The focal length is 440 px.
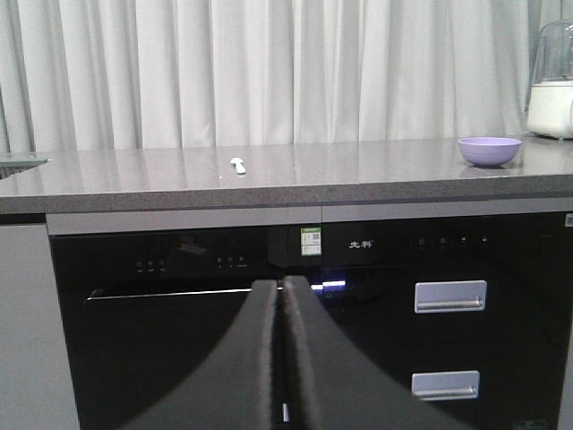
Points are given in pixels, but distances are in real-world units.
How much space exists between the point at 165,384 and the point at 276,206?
496mm

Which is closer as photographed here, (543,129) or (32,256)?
(32,256)

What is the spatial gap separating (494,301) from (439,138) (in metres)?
0.683

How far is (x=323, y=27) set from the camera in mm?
1485

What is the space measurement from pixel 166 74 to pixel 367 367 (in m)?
1.527

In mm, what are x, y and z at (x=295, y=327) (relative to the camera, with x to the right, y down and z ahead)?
(4, 28, 94)

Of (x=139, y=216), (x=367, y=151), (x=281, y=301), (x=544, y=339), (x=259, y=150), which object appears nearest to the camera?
(x=281, y=301)

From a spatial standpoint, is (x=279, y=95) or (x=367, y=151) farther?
(x=279, y=95)

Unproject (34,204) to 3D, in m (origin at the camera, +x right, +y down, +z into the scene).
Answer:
(-0.503, 0.018, 0.930)

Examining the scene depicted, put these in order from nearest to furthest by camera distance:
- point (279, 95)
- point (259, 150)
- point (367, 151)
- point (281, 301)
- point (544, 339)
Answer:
point (281, 301), point (544, 339), point (367, 151), point (259, 150), point (279, 95)

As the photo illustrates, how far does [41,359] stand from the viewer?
101.1 cm

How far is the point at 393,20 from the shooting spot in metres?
1.473

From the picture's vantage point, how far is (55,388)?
103.1cm

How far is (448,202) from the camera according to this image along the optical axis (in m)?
0.931

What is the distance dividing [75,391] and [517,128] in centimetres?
158.3

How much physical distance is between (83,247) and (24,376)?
0.351 metres

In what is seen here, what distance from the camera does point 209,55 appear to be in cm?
148.6

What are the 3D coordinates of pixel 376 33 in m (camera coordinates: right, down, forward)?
(0.328, -0.532, 1.456)

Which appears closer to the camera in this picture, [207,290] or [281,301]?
[281,301]

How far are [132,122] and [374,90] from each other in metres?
0.837

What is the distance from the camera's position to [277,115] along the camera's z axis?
152.9cm

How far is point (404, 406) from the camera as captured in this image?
0.065m

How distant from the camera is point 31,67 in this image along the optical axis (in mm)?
1487
